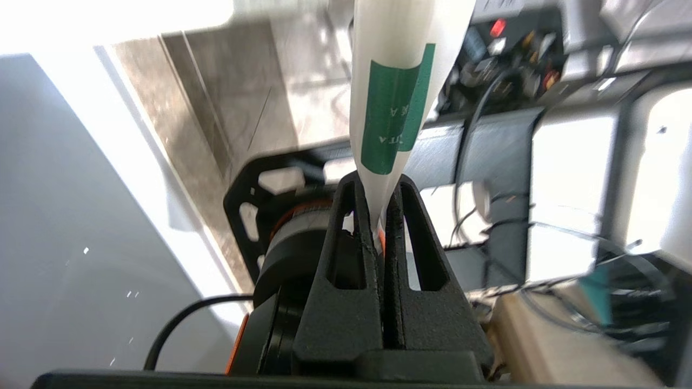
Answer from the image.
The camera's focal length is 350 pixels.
Prompt: I want to know how far the spot at pixel column 192, row 183 is from the spot at pixel column 447, row 221. I need it in mm.
Response: roughly 411 millimeters

Prompt: Checking: how far is the spot at pixel column 192, row 183 from my camera right now? I need it in mm.
Response: Around 534 millimeters.

Prompt: The spot at pixel column 447, row 221 — depth? I need it in mm.
Response: I'd say 275 millimeters.

Prompt: distance from the spot at pixel column 619, row 278 to the spot at pixel column 620, row 229? I need it in mm.
Response: Around 52 millimeters.

